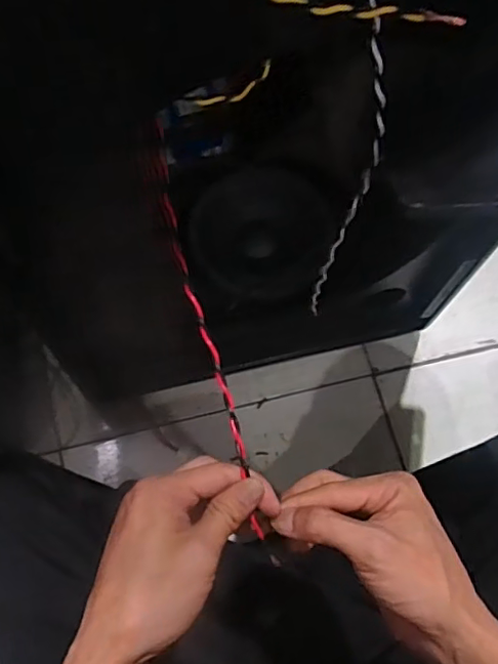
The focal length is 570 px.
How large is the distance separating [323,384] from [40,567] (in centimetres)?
40.6

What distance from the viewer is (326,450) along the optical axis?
682mm

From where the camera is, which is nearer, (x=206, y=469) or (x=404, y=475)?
(x=206, y=469)

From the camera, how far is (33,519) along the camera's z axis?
1.477 feet

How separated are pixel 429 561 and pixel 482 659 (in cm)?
6.0

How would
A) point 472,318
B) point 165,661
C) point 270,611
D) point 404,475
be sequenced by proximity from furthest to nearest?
point 472,318, point 270,611, point 165,661, point 404,475

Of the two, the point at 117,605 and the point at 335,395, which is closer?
the point at 117,605

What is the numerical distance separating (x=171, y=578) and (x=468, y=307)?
1.983 ft

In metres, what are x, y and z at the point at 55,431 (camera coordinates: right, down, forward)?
(-0.240, 0.125, 0.682)

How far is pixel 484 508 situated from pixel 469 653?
0.784 ft

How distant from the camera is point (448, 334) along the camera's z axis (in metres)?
0.750

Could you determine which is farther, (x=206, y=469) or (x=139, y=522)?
(x=206, y=469)

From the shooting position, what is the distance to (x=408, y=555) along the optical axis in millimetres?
293

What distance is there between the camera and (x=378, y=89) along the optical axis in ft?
1.041

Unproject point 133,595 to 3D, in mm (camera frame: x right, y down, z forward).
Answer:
(-55, 127, 255)

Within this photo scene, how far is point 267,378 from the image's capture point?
0.708m

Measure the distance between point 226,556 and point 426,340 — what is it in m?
0.388

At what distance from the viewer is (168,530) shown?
0.277 m

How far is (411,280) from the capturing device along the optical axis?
651 mm

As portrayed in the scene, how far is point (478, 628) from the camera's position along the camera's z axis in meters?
0.293

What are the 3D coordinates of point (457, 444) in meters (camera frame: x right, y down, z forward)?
(0.253, 0.140, 0.705)

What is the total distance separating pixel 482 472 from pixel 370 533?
267 millimetres

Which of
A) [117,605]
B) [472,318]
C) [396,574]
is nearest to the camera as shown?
[117,605]
